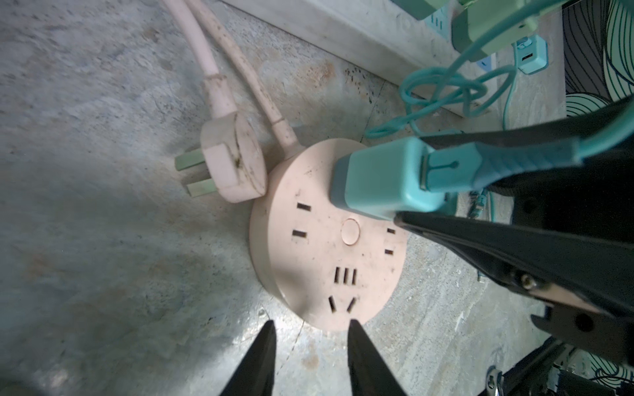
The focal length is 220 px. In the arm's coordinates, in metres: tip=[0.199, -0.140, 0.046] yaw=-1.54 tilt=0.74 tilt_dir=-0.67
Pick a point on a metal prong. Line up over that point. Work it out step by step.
Metal prong: at (186, 162)
Spot straight below the gripper: (295, 319)
Gap right in the image ≈ -0.047 m
Gap up in the image ≈ 0.070 m
Image right, in the arm's axes = (cos(yaw), sin(yaw)) = (cos(-1.54), sin(-1.54)) = (0.031, -1.000)
Image up, in the arm's axes = (-sin(yaw), cos(yaw)) = (1.000, 0.031)
Move = gap right × image right + gap up × image up = -0.047 × (0.031, -1.000) + 0.070 × (1.000, 0.031) = (0.069, 0.049) m
New position = tip + move = (0.199, -0.140) + (0.069, 0.049) = (0.268, -0.091) m
Distance to move = √(0.069² + 0.049²) = 0.085 m
Lined up before moving (within 0.02 m)? 0.085 ≥ 0.02, so no
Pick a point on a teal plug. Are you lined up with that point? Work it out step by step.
Teal plug: at (375, 187)
Spot straight below the gripper: (295, 319)
Gap right in the image ≈ 0.020 m
Gap up in the image ≈ 0.056 m
Image right, in the arm's axes = (cos(yaw), sin(yaw)) = (cos(-1.54), sin(-1.54)) = (0.031, -1.000)
Image up, in the arm's axes = (-sin(yaw), cos(yaw)) = (1.000, 0.031)
Move = gap right × image right + gap up × image up = 0.020 × (0.031, -1.000) + 0.056 × (1.000, 0.031) = (0.057, -0.018) m
New position = tip + move = (0.199, -0.140) + (0.057, -0.018) = (0.256, -0.158) m
Distance to move = √(0.057² + (-0.018)²) = 0.060 m
Lined up (within 0.02 m)? 0.060 ≥ 0.02, so no
